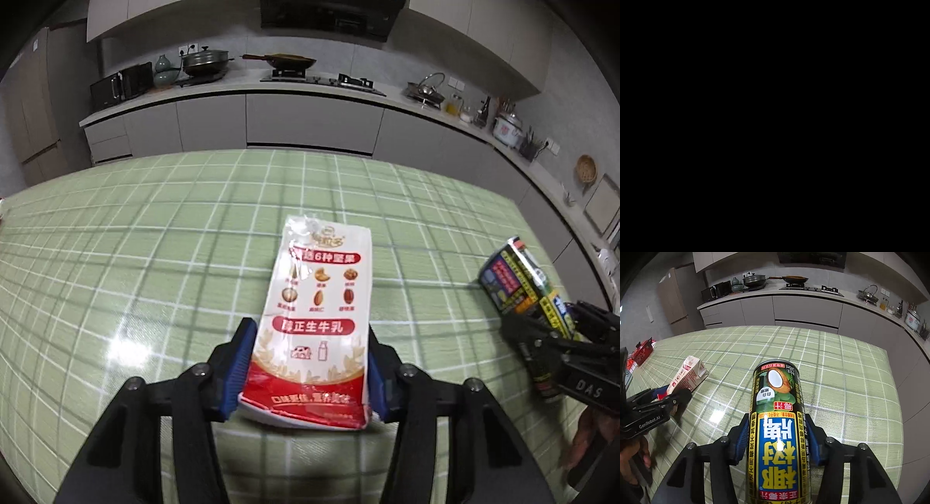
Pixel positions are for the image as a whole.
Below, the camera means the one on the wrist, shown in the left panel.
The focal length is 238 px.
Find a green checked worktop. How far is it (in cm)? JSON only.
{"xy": [135, 272], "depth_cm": 14.8}
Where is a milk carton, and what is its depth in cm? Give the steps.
Location: (318, 322)
Edges: (261, 319), (368, 326)
Apparent size = √((368 - 261)² + (326 - 319)²) = 107 px
Physical size ≈ 4.8 cm
Distance = focal length · physical size / apparent size = 238 · 4.8 / 107 = 10.7 cm
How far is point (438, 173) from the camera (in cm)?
136.9
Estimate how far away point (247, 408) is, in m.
0.081
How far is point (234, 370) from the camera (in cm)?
7.9
